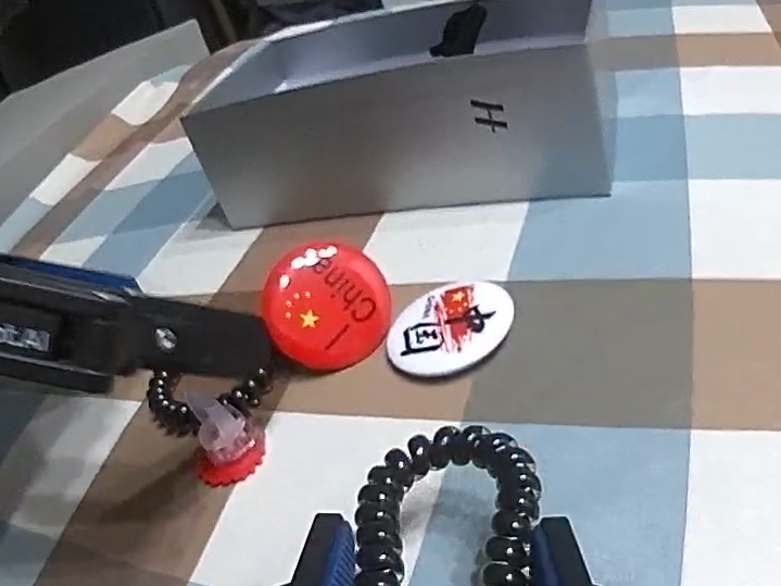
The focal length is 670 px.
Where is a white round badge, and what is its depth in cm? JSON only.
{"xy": [454, 326], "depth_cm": 20.7}
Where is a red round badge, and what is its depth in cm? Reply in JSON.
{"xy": [327, 297], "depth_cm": 21.5}
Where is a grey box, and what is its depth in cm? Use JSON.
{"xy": [327, 120], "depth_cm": 25.5}
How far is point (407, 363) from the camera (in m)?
0.204
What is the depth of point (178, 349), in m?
0.151
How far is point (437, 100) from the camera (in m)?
0.238
